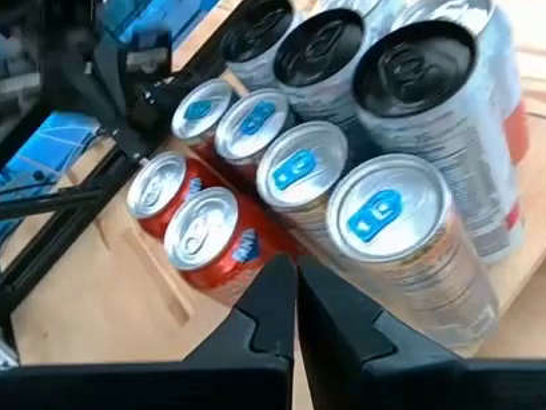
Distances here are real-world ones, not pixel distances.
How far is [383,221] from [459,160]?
0.047m

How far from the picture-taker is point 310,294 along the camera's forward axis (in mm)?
84

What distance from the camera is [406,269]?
0.583 ft

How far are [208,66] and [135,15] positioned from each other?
2.928 m

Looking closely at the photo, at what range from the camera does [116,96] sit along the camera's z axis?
0.367 m

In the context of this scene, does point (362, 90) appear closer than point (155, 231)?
Yes

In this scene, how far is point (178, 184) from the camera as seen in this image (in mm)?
292

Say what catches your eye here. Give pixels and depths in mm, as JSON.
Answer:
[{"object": "cans", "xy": [240, 261], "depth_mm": 241}]

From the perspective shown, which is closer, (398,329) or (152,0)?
(398,329)

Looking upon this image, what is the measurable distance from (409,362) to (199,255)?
0.194 meters

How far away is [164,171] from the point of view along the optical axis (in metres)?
0.310

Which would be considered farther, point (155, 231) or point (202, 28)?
point (202, 28)

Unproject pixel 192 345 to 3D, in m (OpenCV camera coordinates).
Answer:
(-0.070, 0.121, 0.374)

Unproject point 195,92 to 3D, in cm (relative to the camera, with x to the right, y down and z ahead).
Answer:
(-5.8, -8.3, 31.8)

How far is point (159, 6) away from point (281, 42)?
3.403 meters

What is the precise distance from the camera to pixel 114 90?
367 mm

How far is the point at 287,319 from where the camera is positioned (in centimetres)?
7.1

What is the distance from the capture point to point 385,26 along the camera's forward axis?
274mm
